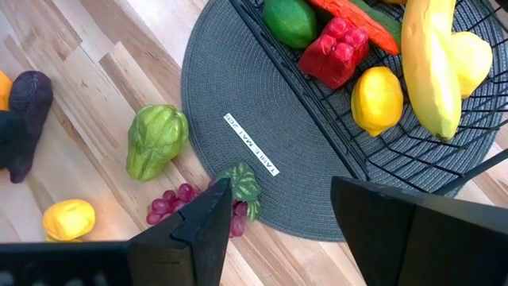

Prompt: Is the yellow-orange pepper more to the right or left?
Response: left

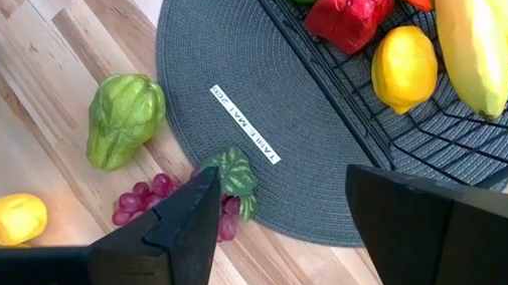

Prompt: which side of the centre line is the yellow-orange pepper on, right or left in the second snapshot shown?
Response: left

